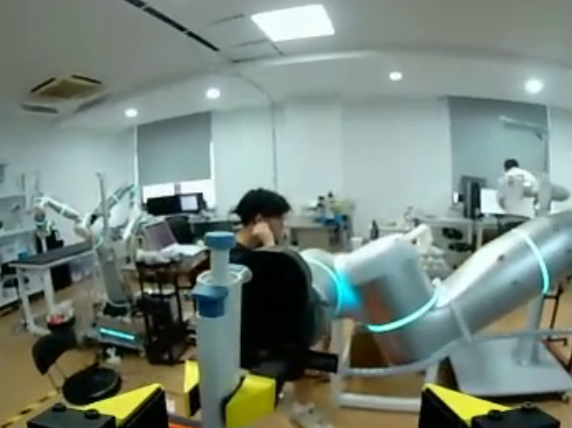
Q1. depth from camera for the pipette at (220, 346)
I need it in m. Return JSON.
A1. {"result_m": 0.191}

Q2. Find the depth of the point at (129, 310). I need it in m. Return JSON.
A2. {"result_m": 2.461}

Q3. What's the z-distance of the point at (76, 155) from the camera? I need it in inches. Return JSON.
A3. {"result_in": 190.5}

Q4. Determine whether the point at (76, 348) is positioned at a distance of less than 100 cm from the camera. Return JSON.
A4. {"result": false}

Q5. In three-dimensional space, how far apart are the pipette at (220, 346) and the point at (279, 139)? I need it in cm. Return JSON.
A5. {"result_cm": 529.6}

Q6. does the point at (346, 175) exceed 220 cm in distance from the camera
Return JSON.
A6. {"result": true}

